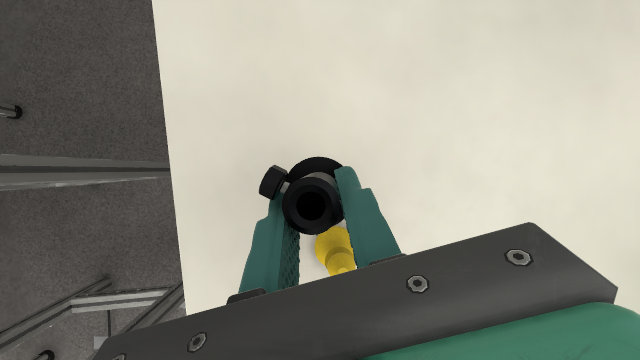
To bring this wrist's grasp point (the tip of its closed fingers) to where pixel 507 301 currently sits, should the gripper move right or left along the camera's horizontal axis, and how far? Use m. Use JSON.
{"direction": "right", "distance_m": 0.035}

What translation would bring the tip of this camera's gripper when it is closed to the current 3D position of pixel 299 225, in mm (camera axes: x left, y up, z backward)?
(7, -13, 38)

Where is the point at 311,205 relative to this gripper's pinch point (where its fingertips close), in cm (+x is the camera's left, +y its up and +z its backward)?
(0.3, -0.8, 0.3)

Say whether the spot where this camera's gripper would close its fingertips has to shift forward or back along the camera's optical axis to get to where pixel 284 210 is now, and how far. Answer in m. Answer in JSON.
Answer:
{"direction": "back", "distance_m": 0.037}

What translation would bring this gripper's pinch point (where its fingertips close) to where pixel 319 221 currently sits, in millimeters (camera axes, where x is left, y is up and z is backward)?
(-2, -11, 38)

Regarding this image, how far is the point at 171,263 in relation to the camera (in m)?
1.01

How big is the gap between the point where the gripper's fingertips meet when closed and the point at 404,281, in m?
0.10

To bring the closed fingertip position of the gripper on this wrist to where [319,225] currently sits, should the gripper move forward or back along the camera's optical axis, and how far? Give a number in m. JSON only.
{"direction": "back", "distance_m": 0.039}

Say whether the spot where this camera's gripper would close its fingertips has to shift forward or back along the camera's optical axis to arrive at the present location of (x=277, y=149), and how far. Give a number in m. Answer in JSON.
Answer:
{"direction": "forward", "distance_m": 0.102}

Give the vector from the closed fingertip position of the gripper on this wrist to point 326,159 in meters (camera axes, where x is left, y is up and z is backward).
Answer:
(-0.006, 0.019, -0.006)

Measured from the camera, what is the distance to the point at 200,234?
0.26 metres

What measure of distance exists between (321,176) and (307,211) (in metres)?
0.02

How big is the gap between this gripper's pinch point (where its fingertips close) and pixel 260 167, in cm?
11.7

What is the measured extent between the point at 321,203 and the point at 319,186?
0.05m

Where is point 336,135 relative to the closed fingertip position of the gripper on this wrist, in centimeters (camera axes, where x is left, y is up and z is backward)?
(-1.8, 4.9, -10.3)

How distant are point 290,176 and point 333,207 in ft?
0.18

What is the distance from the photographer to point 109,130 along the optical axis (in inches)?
38.89

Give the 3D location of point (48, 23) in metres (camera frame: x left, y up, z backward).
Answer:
(0.984, 0.567, -0.967)

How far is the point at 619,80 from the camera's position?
262mm

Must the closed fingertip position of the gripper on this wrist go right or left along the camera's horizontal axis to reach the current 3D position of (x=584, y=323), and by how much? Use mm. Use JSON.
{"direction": "right", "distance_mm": 42}
